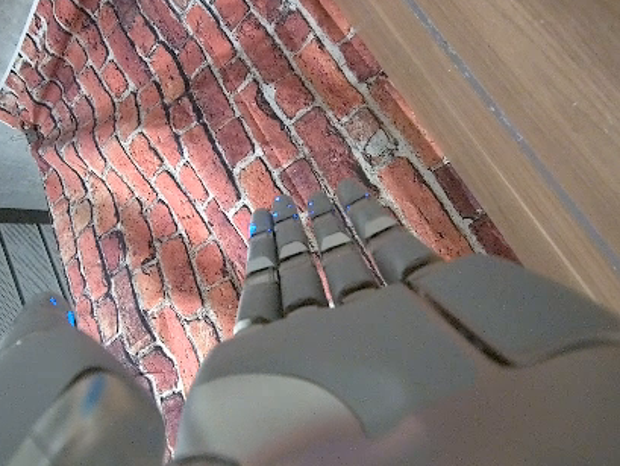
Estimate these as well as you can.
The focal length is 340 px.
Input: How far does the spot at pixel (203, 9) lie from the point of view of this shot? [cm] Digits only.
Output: 74.9
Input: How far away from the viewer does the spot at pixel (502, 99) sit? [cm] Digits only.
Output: 31.5
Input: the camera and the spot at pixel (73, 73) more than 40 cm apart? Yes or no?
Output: Yes.
